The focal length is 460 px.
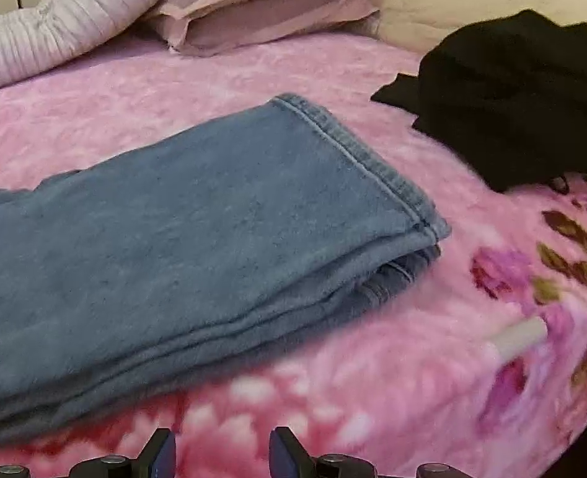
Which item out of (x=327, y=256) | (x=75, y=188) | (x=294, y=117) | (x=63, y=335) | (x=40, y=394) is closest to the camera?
(x=40, y=394)

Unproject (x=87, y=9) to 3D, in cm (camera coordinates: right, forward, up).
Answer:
(-35.0, 71.8, 44.0)

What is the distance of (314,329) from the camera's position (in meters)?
0.24

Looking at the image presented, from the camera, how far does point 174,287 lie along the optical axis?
230 millimetres

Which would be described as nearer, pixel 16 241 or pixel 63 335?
pixel 63 335

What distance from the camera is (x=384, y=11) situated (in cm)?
88.9

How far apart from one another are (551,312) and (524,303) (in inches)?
0.82

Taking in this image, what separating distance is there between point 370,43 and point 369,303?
0.79m

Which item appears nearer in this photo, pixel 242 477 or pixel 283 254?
pixel 242 477

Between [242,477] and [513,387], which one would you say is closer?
[242,477]

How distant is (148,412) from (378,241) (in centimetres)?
15.1

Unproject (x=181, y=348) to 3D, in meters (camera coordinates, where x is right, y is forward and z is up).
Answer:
(-0.051, 0.202, -0.049)

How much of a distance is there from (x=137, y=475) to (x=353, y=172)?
241mm

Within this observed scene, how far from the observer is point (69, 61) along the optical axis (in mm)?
790

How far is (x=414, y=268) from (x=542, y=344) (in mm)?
101

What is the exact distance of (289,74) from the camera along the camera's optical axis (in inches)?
27.09

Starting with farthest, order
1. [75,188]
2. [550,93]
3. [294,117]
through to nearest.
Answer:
1. [550,93]
2. [294,117]
3. [75,188]

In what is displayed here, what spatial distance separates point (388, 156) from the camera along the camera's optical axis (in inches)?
17.45

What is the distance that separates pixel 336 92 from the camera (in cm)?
62.0

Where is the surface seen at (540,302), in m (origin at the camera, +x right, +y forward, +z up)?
(0.168, 0.278, -0.034)

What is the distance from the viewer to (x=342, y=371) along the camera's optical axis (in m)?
0.22

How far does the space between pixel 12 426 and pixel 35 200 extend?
0.18 metres

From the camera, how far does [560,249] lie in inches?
12.83
